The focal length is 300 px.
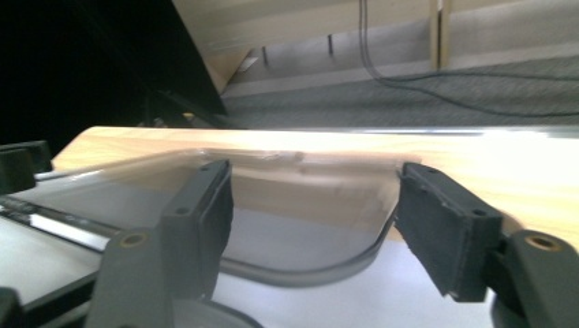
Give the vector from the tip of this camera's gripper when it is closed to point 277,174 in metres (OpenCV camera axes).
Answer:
(-0.018, 0.003, 0.147)

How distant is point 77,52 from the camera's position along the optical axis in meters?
1.152

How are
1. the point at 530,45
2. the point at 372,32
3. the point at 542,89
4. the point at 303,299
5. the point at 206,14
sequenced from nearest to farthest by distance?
the point at 303,299 → the point at 542,89 → the point at 530,45 → the point at 206,14 → the point at 372,32

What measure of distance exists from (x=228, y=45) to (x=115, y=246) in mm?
1560

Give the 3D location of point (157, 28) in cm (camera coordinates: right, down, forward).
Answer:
(-49.2, -50.7, 110.6)

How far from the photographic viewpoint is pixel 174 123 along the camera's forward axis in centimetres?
146.6

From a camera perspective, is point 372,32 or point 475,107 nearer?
point 475,107

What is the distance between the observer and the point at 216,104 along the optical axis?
53.73 inches

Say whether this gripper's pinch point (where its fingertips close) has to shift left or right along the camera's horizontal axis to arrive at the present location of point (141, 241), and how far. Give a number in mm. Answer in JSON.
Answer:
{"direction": "left", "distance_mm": 43}

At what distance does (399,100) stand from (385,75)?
19.3cm

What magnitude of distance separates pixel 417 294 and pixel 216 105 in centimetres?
133.1

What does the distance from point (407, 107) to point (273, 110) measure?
0.638 meters

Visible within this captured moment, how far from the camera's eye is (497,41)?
1.240 m

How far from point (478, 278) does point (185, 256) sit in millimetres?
71

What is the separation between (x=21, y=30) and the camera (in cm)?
100.6

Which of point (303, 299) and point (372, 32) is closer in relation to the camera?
point (303, 299)

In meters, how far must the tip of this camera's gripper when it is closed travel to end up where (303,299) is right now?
0.082

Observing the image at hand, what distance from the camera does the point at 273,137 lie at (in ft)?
1.002

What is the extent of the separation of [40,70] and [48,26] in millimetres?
159

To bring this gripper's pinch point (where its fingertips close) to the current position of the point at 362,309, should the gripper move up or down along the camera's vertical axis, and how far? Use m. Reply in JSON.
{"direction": "down", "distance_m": 0.067}

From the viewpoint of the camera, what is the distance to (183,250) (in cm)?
7.1

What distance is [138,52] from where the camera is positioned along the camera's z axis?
1.240m

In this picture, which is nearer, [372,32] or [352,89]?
[352,89]

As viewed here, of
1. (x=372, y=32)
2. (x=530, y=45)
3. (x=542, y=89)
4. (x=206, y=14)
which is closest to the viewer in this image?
(x=542, y=89)

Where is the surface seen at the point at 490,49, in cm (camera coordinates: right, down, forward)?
(84.0, -47.2, 122.4)

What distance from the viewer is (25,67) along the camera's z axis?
3.379 ft

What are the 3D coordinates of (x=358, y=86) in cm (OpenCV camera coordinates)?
(32.2, -35.5, 137.5)
